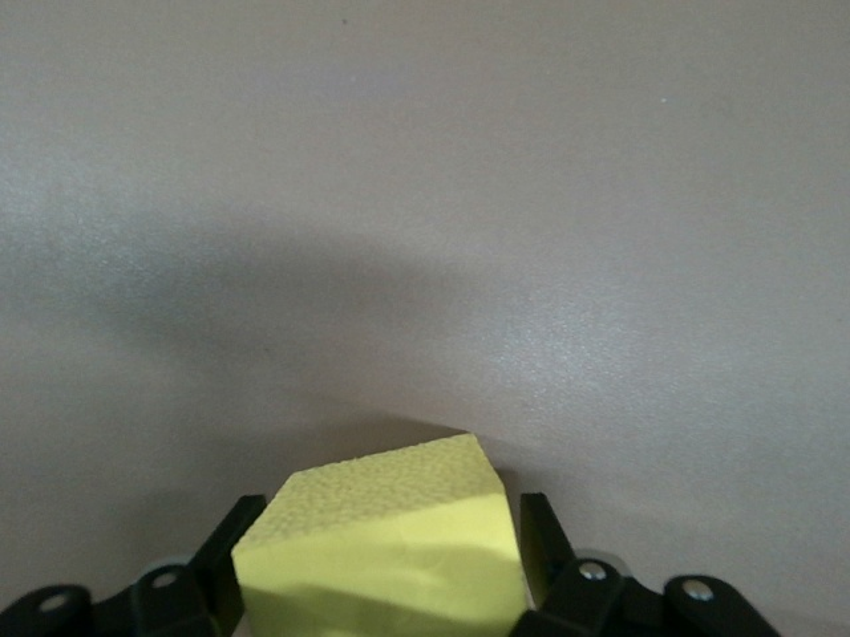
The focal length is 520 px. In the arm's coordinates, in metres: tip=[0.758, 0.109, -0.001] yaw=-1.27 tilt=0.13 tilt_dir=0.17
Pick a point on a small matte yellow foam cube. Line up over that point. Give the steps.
Small matte yellow foam cube: pixel (393, 543)
Where the gripper would land: (394, 507)
Offset right in the image ≈ 0.003 m
Offset up in the image ≈ 0.013 m (measured in the arm's xy plane; from this camera angle, the point appears below the landing spot)
Image right, in the arm's axes = (cos(yaw), sin(yaw)) = (cos(-1.27), sin(-1.27)) = (0.296, -0.955)
Image up, in the arm's axes = (-sin(yaw), cos(yaw)) = (0.955, 0.296)
Move = offset right · image right + offset up · image up = 0.003 · (0.296, -0.955) + 0.013 · (0.955, 0.296) = (0.013, 0.001) m
New position = tip + move = (0.758, 0.109) + (0.013, 0.001) = (0.771, 0.110) m
Distance to move = √(0.013² + 0.001²) = 0.013 m
Lined up before moving (within 0.02 m)? 0.013 < 0.02, so yes
